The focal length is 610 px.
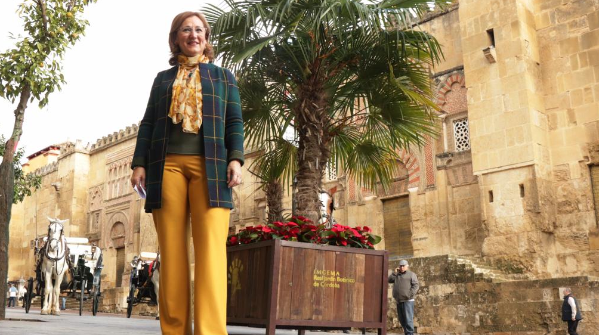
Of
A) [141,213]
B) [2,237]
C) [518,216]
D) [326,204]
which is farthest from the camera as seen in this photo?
[141,213]

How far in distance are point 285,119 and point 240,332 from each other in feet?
10.4

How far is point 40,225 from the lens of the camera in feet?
112

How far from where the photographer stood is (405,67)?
304 inches

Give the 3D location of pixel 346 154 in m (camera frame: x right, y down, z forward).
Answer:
(0.70, -0.20, 9.09)

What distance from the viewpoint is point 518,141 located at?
13854 millimetres

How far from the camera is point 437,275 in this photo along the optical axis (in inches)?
496

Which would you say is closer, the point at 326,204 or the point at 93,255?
the point at 326,204

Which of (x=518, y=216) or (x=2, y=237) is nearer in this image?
(x=2, y=237)

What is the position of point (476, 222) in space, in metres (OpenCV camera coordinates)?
(4.44, 1.37, 15.34)

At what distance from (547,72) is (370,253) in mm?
10726

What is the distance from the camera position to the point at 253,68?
7837 mm

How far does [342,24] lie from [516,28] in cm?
843

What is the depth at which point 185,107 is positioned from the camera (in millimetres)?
3240

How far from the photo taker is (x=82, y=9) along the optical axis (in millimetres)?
8088

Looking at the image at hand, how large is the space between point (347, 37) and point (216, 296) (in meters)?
5.09

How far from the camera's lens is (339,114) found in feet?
28.9

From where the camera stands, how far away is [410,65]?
25.5ft

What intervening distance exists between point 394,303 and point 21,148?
403 inches

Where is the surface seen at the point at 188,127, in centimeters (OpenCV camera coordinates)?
(-58, -21, 320)

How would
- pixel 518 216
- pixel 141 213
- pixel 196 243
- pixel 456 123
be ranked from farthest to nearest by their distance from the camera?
pixel 141 213 → pixel 456 123 → pixel 518 216 → pixel 196 243

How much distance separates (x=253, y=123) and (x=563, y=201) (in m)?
8.85

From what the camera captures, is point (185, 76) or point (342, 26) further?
point (342, 26)
